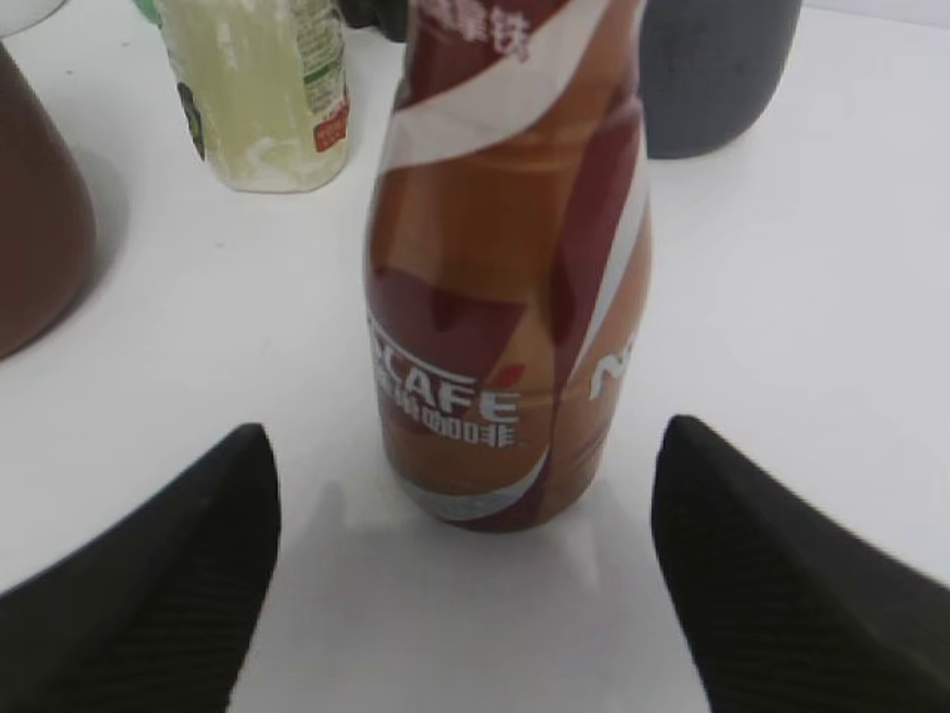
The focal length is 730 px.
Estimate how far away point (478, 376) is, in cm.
12.8
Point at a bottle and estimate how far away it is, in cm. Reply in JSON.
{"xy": [509, 236], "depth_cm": 11.0}
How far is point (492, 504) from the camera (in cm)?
15.9
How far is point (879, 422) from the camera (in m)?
0.197
